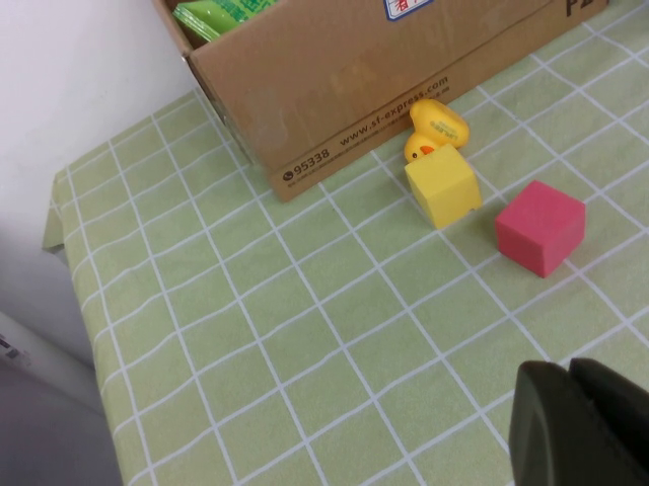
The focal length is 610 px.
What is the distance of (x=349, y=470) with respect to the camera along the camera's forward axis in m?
0.365

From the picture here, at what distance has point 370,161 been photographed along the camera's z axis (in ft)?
1.625

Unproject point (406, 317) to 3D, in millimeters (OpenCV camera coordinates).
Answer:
(57, 45, 409)

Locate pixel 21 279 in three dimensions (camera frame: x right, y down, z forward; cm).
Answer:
(-34.3, 3.4, 70.9)

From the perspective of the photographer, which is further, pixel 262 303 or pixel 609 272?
pixel 262 303

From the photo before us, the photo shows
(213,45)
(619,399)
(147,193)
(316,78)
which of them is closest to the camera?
(619,399)

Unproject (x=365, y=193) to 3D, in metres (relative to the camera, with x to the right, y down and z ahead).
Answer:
(0.035, -0.045, 0.479)

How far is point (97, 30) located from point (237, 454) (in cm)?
39.7

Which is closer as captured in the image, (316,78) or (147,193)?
(316,78)

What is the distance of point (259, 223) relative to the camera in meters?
0.497

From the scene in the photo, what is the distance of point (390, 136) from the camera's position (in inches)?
19.52

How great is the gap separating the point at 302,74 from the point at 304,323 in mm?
171

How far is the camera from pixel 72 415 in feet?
2.804

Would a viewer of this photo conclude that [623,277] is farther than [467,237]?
No

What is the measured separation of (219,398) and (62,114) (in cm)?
34.5

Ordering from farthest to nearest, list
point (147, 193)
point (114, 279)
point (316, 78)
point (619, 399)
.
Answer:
point (147, 193), point (114, 279), point (316, 78), point (619, 399)

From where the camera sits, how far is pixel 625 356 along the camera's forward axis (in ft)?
1.157

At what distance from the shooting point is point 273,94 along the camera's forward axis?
16.26 inches

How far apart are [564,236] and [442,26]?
0.173 m

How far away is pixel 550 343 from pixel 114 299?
1.087ft

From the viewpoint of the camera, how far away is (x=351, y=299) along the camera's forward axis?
430mm

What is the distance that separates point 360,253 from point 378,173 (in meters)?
0.075

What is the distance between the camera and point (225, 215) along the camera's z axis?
51.4 centimetres
